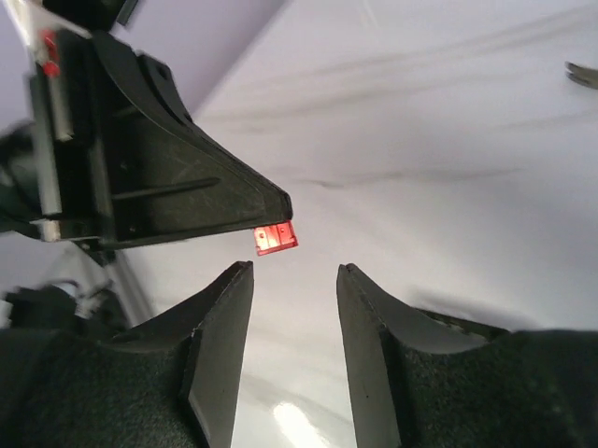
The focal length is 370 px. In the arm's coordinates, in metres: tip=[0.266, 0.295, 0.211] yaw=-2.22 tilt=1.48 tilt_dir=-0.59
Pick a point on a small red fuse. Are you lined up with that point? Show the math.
Small red fuse: pixel (273, 238)
Where the gripper would land if lowered vertically: (423, 365)
Offset right in the image ≈ -0.007 m
Offset up in the image ≈ 0.016 m
Image right, in the arm's axes = (cos(yaw), sin(yaw)) = (cos(-2.22), sin(-2.22)) = (-0.605, -0.797)
Image up, in the arm's axes = (-sin(yaw), cos(yaw)) = (0.797, -0.605)
Move = offset right · image right + offset up · image up = -0.007 · (-0.605, -0.797) + 0.016 · (0.797, -0.605) = (0.017, -0.004) m
Goal = tip + move = (0.266, 0.295) + (0.017, -0.004) = (0.283, 0.291) m
Length of the move = √(0.017² + (-0.004)²) = 0.017 m
Lined up (within 0.02 m)? 0.017 < 0.02, so yes
